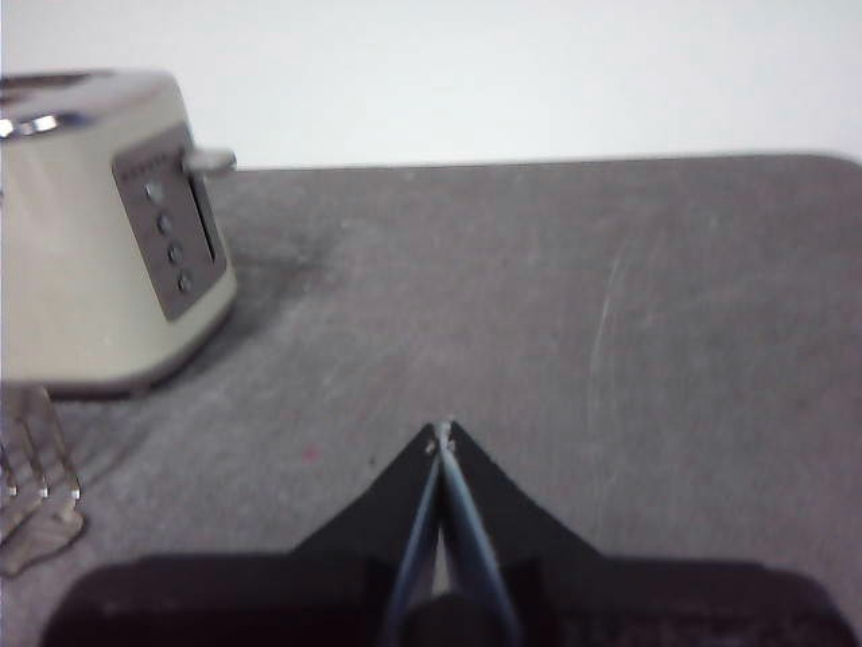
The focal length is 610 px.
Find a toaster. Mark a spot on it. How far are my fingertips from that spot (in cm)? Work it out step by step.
Where the fingertips would meet: pixel (446, 467), depth ≈ 12.3 cm
Toaster: pixel (101, 223), depth ≈ 33.4 cm
Forward = object depth − fingertip depth = 33.4 − 12.3 = 21.1 cm
Right of the fingertips ≈ -18.7 cm
Down from the fingertips ≈ -8.3 cm
Distance = √(forward² + right² + down²) = √(21.1² + (-18.7)² + (-8.3)²) = 29.4 cm
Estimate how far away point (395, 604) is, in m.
0.076
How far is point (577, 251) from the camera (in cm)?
52.9
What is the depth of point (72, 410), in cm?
39.0
